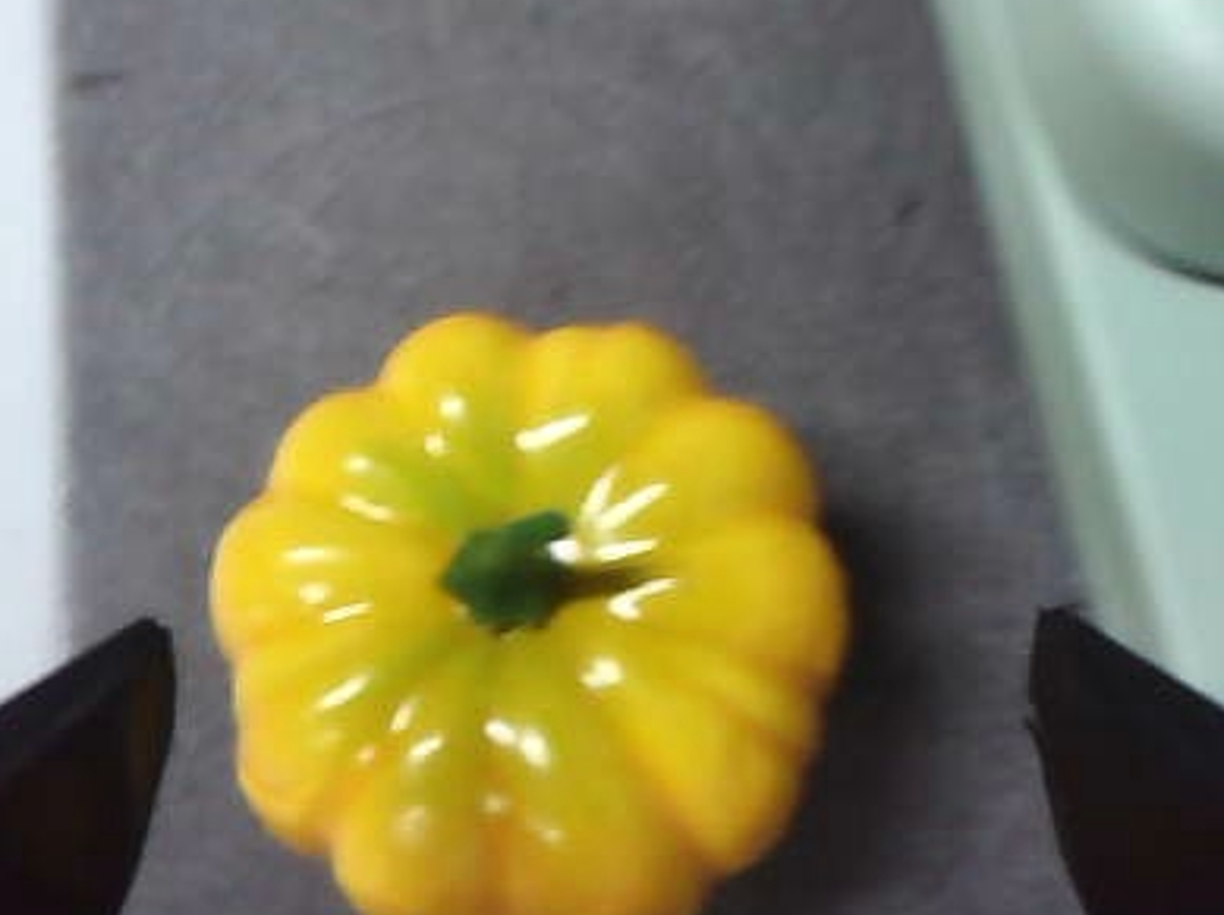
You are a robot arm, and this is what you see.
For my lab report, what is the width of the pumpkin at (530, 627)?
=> 7.6 cm
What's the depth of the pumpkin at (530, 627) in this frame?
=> 16.3 cm
